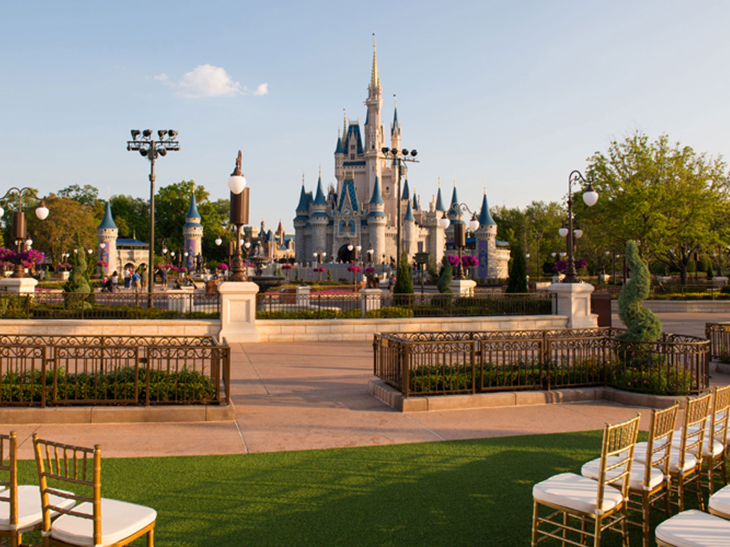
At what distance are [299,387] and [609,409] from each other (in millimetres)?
4757

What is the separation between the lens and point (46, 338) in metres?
13.3

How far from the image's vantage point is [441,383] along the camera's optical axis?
8.76 metres

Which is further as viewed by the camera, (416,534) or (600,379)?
(600,379)

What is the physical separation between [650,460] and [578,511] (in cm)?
79

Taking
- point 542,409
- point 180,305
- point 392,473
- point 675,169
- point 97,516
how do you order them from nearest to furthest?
point 97,516
point 392,473
point 542,409
point 180,305
point 675,169

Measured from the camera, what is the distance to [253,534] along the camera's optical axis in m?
4.25

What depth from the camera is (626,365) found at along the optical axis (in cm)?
937

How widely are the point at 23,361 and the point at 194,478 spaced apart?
3.82 m

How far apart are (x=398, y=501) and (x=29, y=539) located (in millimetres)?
2885

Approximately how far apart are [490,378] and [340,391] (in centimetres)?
238

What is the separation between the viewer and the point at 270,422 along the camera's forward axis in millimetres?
7488

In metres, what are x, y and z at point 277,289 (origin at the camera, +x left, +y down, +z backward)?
(4.97, 0.92, -32.92)

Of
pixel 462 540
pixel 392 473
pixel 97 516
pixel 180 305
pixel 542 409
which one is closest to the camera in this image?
pixel 97 516

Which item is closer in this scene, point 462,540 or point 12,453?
point 12,453

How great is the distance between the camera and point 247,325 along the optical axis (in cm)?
1560

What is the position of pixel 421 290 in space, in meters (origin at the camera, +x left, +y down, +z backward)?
(-3.30, 0.98, -34.82)

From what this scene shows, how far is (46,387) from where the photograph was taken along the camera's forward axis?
7.44 m

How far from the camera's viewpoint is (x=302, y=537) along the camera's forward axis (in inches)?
167

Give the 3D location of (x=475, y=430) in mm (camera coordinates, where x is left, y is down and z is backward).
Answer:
(-1363, 1956, -7350)

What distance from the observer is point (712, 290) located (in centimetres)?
3340

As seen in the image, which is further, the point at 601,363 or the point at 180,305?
the point at 180,305

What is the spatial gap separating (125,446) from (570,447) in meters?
4.93
